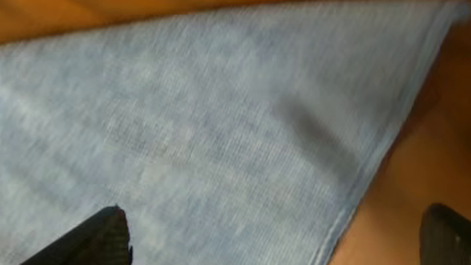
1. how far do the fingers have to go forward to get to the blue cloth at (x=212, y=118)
5.9 cm
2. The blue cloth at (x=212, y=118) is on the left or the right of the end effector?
Left
